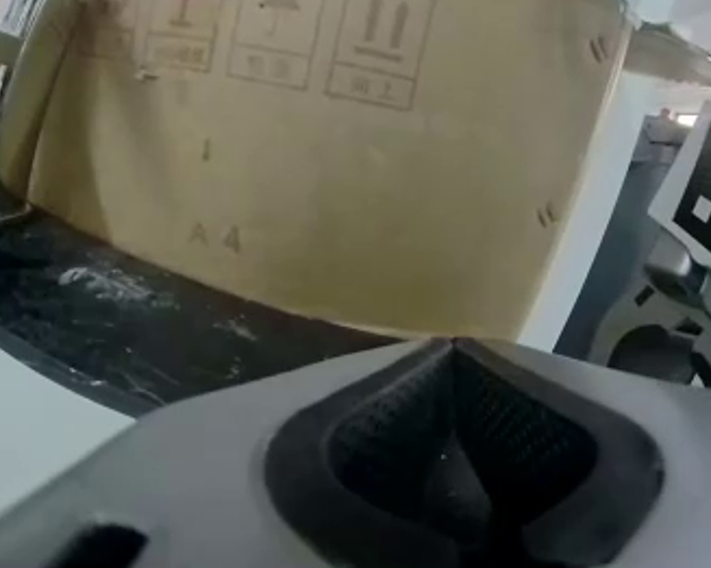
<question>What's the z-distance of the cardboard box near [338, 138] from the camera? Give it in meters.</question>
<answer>The cardboard box near [338, 138] sits about 0.181 meters away.</answer>
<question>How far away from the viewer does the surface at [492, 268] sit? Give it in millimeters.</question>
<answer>Looks like 231 millimeters.</answer>
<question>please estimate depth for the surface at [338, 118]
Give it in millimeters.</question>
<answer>Looks like 175 millimeters.</answer>
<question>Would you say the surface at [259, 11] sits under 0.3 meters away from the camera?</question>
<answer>Yes</answer>
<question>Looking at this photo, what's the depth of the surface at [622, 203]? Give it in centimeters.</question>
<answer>It's 58.2 centimeters away.</answer>
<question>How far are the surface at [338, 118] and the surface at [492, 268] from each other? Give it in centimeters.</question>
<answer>Close to 15.2 centimeters.</answer>
